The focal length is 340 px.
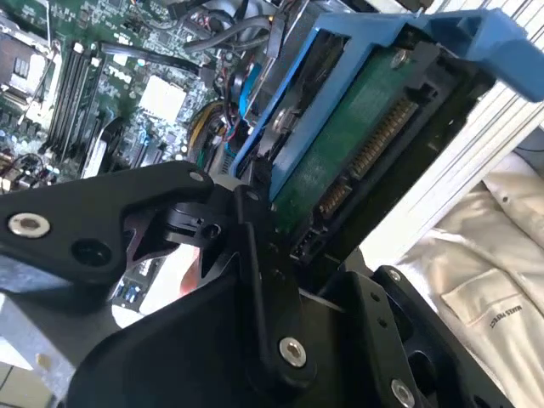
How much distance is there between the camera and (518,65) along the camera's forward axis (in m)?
0.076

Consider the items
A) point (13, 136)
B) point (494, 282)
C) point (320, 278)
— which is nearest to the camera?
point (320, 278)

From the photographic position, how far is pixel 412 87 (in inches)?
3.49

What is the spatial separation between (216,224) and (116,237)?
4.0cm

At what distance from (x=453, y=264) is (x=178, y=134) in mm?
511

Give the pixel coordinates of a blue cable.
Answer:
(246, 89)

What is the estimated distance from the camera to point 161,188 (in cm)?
9.3

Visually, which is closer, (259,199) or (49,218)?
(49,218)

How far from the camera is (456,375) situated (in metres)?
0.087

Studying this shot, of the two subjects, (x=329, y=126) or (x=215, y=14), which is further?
(x=215, y=14)

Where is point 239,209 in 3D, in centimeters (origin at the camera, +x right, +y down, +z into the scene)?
(-1.0, 0.2, 10.4)

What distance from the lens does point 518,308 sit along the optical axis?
561 mm

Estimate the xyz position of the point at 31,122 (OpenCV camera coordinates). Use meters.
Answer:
(-0.303, -0.102, 0.420)

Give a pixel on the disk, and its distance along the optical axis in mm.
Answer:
[357,144], 102 mm

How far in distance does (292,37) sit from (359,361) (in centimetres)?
24.7

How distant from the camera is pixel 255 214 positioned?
4.14 inches

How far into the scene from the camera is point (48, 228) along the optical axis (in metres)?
0.066

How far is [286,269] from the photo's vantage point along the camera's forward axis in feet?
0.284

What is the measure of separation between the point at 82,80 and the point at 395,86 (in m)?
0.406
